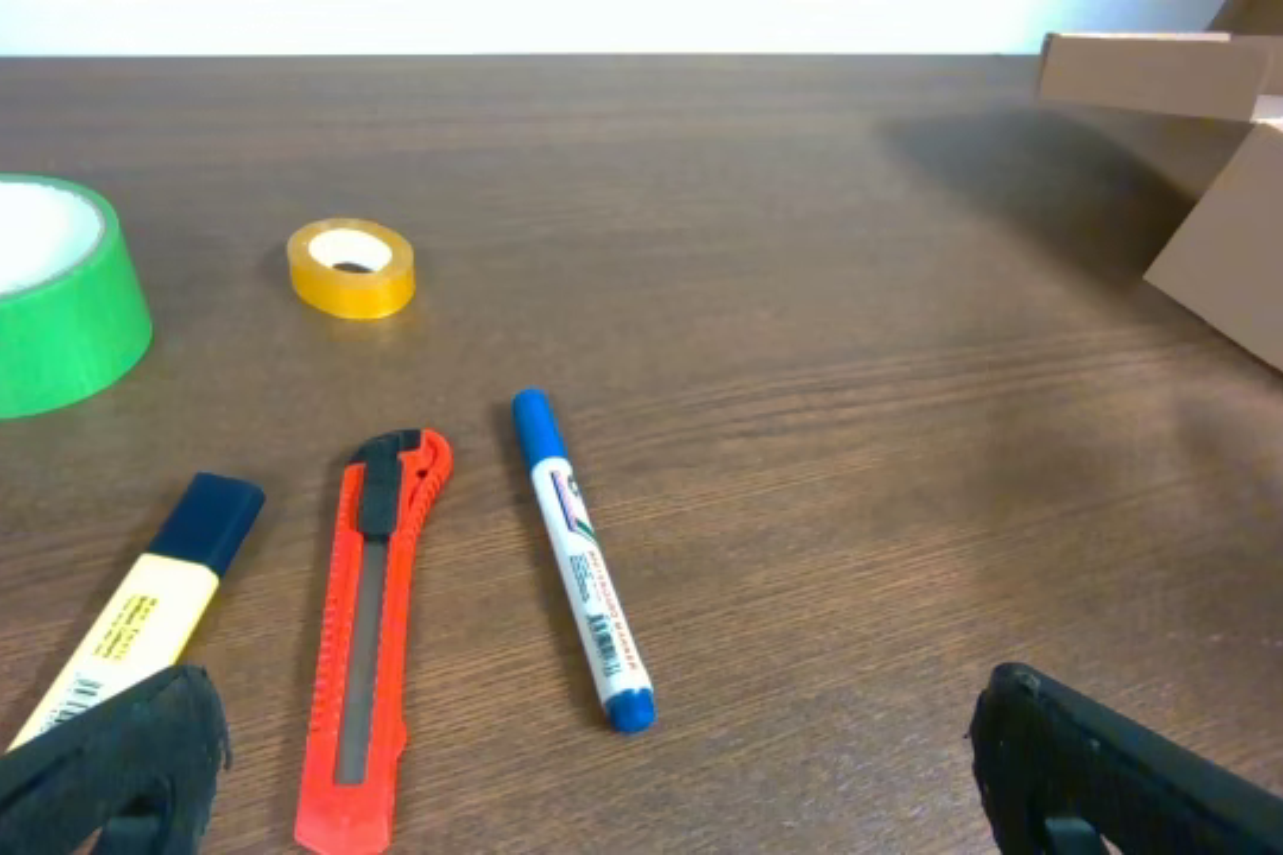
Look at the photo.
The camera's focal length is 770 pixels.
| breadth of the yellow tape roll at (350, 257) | 5.3 cm |
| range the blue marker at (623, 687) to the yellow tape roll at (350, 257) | 24.3 cm |
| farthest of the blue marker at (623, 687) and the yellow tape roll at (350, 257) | The yellow tape roll |
